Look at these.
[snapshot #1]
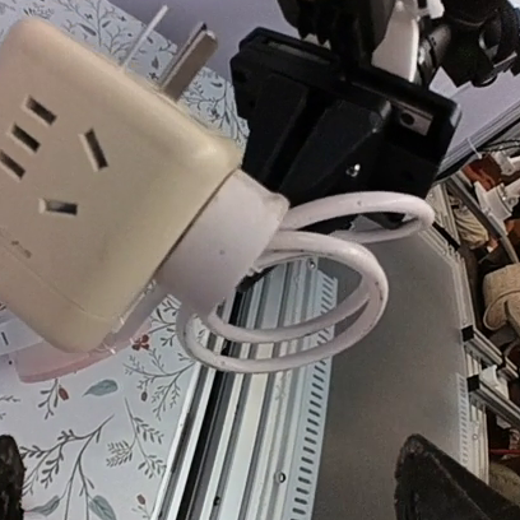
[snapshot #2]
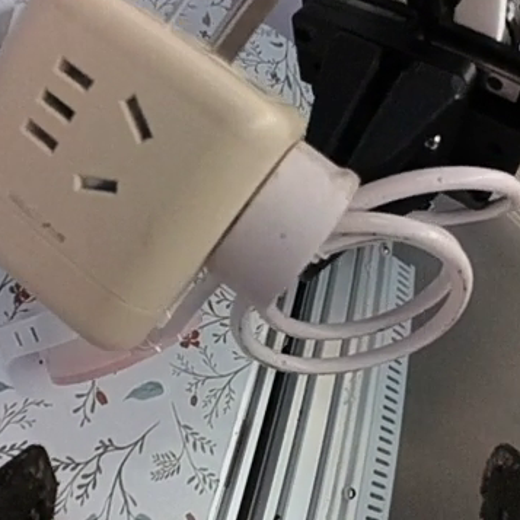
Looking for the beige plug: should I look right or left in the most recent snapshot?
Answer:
left
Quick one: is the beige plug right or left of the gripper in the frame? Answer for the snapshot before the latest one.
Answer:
left
